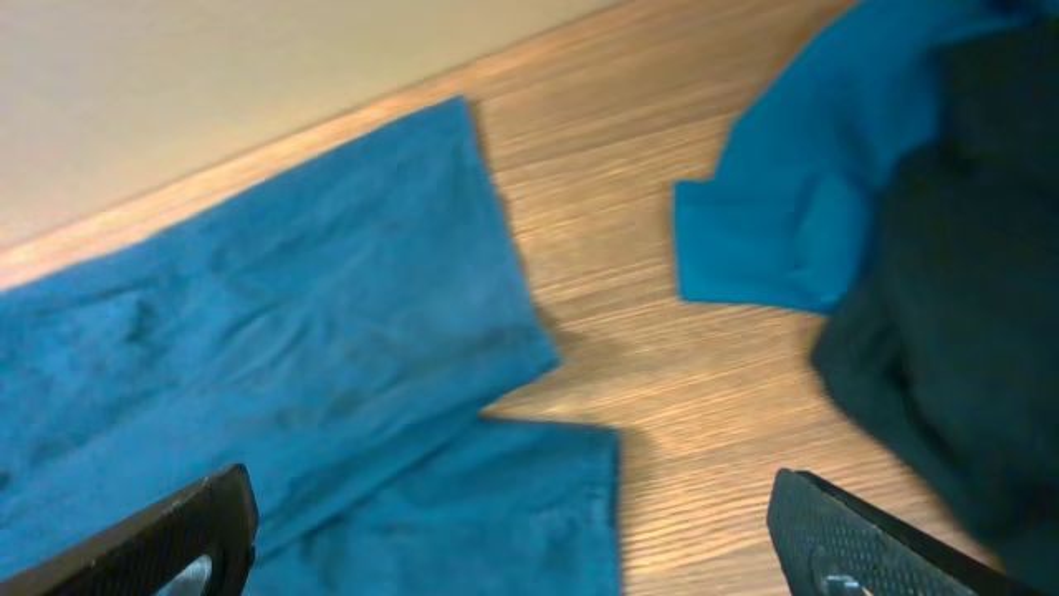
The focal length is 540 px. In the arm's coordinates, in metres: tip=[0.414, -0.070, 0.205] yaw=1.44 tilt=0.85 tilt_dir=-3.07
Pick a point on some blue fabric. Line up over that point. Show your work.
Blue fabric: at (295, 340)
Going straight down, the gripper lands at: (611, 511)
Error right in the image ≈ -0.214 m
Error up in the image ≈ 0.109 m
Image right, in the arm's axes = (cos(yaw), sin(yaw)) = (cos(1.44), sin(1.44)) = (0.130, 0.991)
Image up, in the arm's axes = (-sin(yaw), cos(yaw)) = (-0.991, 0.130)
Move = error right × image right + error up × image up = -0.214 × (0.130, 0.991) + 0.109 × (-0.991, 0.130) = (-0.136, -0.198) m
Goal = tip + move = (0.414, -0.070) + (-0.136, -0.198) = (0.278, -0.268) m
Distance to move = √((-0.136)² + (-0.198)²) = 0.240 m
Already lined up (within 0.02 m)? 0.240 ≥ 0.02, so no
